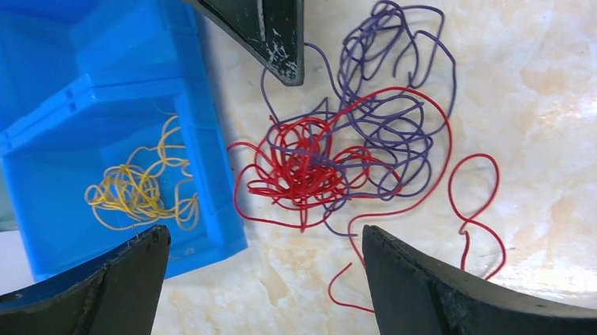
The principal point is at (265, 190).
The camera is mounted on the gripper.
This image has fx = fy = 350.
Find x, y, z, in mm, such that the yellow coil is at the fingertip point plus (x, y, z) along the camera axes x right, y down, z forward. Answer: (-149, -17, 222)
